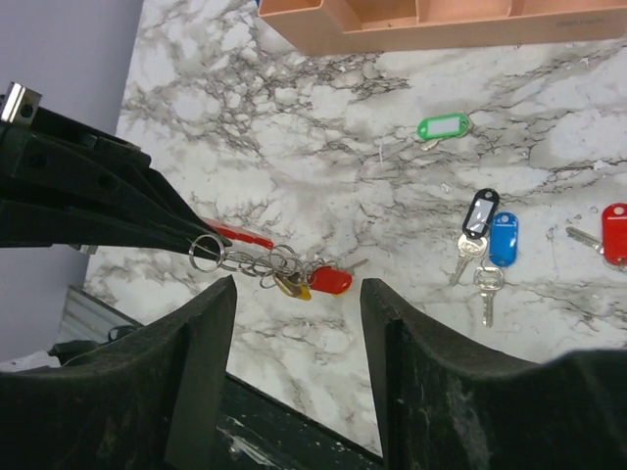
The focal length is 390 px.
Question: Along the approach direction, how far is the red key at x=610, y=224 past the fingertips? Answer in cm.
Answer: 11.3 centimetres

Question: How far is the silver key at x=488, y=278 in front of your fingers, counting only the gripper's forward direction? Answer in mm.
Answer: 107 millimetres

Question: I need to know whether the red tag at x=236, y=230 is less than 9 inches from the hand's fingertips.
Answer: yep

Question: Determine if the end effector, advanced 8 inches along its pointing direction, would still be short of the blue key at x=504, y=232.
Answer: nope

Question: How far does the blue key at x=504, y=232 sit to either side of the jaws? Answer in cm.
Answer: 17.5 centimetres to the right

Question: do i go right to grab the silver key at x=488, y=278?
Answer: yep

